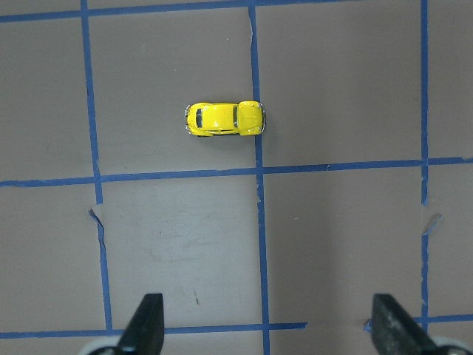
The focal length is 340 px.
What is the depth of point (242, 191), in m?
0.510
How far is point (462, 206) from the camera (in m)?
0.506
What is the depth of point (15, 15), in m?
0.492
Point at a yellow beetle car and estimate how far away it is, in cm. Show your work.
Location: (244, 118)
Endpoints: (185, 120), (265, 117)
Span in the image = √((265 - 185)² + (120 - 117)²) = 80 px
True span ≈ 11.1 cm
Distance = focal length · true span / span in the image = 340 · 11.1 / 80 = 47.2 cm
